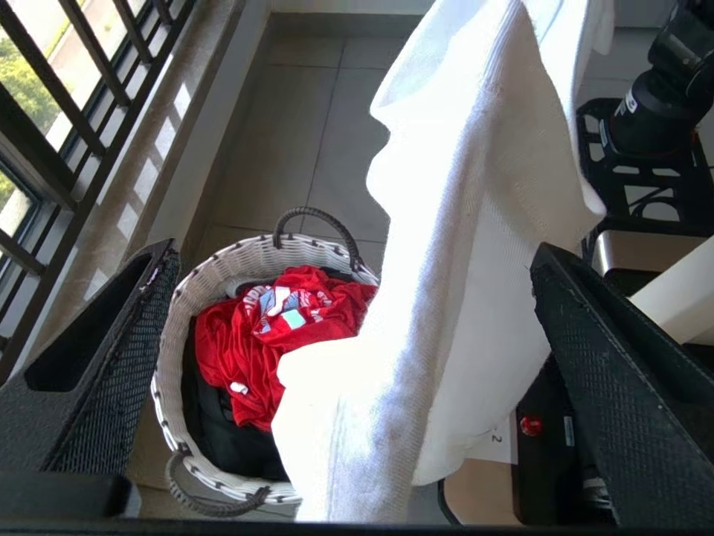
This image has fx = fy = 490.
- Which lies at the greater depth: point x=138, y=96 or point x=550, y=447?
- point x=138, y=96
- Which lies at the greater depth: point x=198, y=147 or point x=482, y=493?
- point x=198, y=147
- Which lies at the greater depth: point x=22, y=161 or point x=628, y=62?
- point x=628, y=62
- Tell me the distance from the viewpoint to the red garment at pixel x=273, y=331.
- approx. 66 centimeters
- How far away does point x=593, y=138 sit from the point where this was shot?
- approx. 66 centimeters
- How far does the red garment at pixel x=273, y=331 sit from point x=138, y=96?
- approx. 60 centimeters
